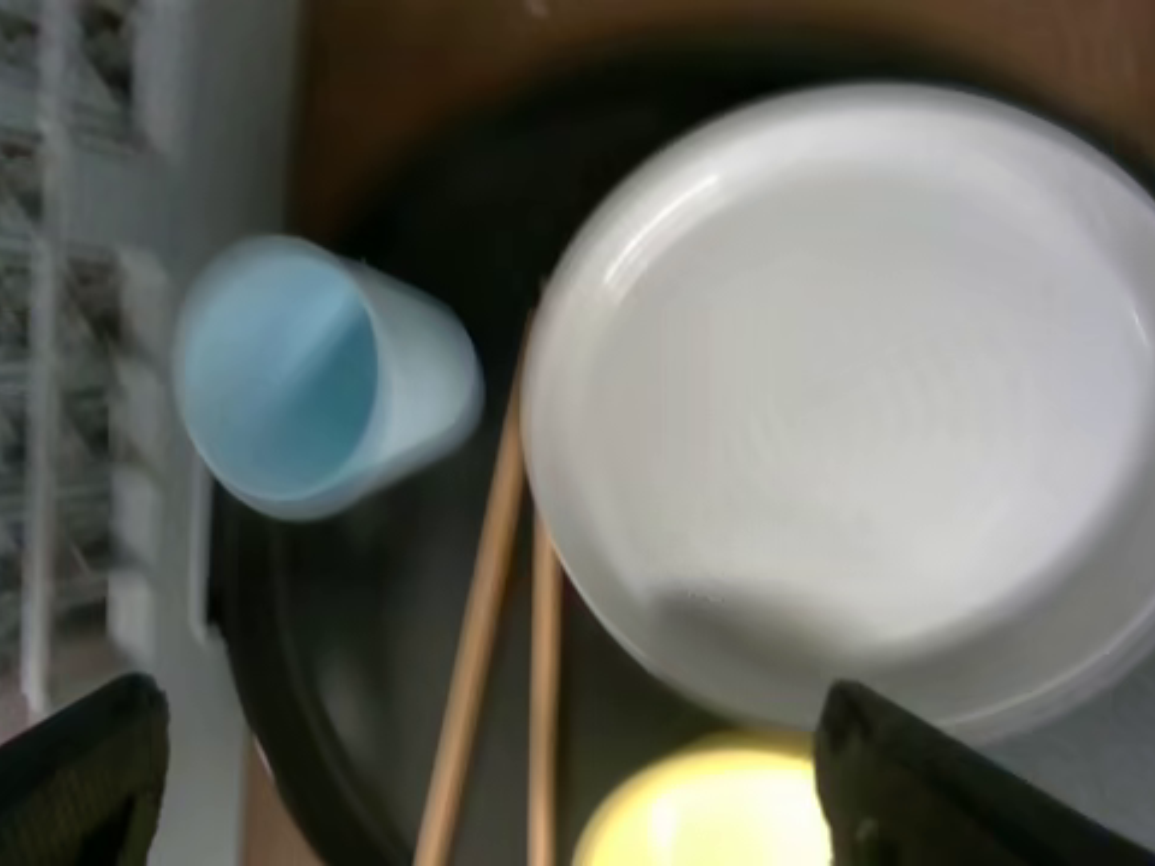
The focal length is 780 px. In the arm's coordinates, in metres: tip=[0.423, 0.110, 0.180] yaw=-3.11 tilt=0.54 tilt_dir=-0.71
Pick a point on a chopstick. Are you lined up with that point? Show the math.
Chopstick: at (489, 573)
Going straight down, the gripper lands at: (711, 500)
Gap right in the picture ~ -0.080 m
Gap up in the picture ~ -0.033 m
Picture right, in the arm's axes = (cos(yaw), sin(yaw)) = (cos(-3.11), sin(-3.11)) = (-1.000, -0.032)
Picture up, in the arm's axes = (-sin(yaw), cos(yaw)) = (0.032, -1.000)
Move = gap right * picture right + gap up * picture up = -0.080 * (-1.000, -0.032) + (-0.033) * (0.032, -1.000) = (0.079, 0.036) m
Goal = tip + move = (0.423, 0.110) + (0.079, 0.036) = (0.502, 0.146) m
Length of the move = sqrt(0.079**2 + 0.036**2) = 0.087 m
Lined up (within 0.02 m)? 0.087 >= 0.02, so no
